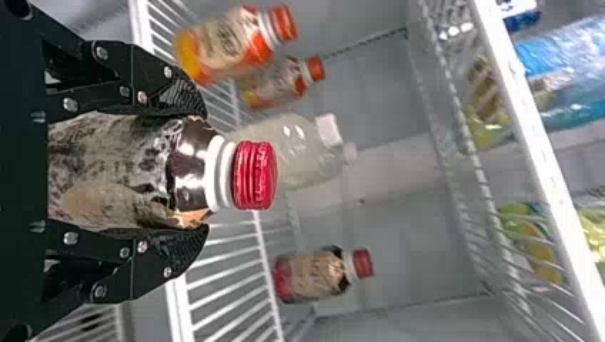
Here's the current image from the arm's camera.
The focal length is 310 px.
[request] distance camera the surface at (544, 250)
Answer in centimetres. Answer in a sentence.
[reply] From where the picture was taken, the surface at (544, 250) is about 23.8 centimetres away.
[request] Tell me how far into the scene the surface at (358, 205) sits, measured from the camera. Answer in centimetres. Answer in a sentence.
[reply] The depth of the surface at (358, 205) is 57.6 centimetres.
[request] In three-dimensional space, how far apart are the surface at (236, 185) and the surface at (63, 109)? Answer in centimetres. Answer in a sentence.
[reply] The surface at (63, 109) lies at a distance from the surface at (236, 185) of about 8.1 centimetres.
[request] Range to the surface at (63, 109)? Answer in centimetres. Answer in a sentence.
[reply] The distance between the lens and the surface at (63, 109) is 9.8 centimetres.
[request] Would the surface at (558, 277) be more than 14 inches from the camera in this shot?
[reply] no
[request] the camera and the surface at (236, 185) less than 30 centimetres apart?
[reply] yes
